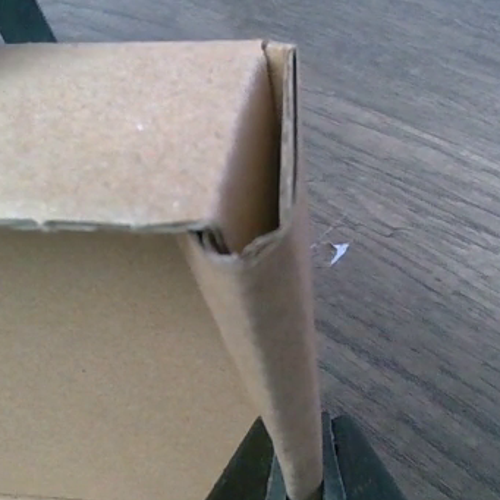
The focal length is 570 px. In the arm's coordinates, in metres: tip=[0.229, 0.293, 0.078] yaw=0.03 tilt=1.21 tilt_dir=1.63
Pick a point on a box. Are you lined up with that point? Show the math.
Box: pixel (69, 310)
Where the gripper would land, going straight down: (302, 449)
Offset right in the image ~ -0.036 m
Offset up in the image ~ 0.014 m
Image right, in the arm's axes = (cos(yaw), sin(yaw)) = (cos(0.03), sin(0.03)) = (1.000, 0.030)
Image up, in the arm's axes = (-sin(yaw), cos(yaw)) = (-0.030, 1.000)
Move = offset right * image right + offset up * image up = -0.036 * (1.000, 0.030) + 0.014 * (-0.030, 1.000) = (-0.036, 0.013) m
New position = tip + move = (0.229, 0.293) + (-0.036, 0.013) = (0.193, 0.306) m
Distance to move = sqrt((-0.036)**2 + 0.013**2) = 0.038 m
Lined up (within 0.02 m)? 0.038 >= 0.02, so no
